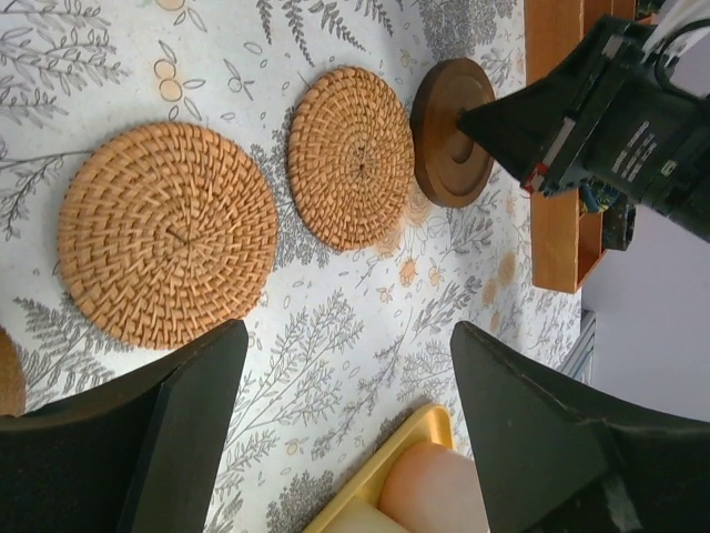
### After the wrist spins the camera 180 degrees about its viewing axis, where does the woven coaster near (169, 213) appear, left or right?
a: left
b: right
b

### Suppose you stand behind the camera facing the same way. Which shoulder, left or right, is the woven coaster near (169, 213) closer to?
a: left
b: right
a

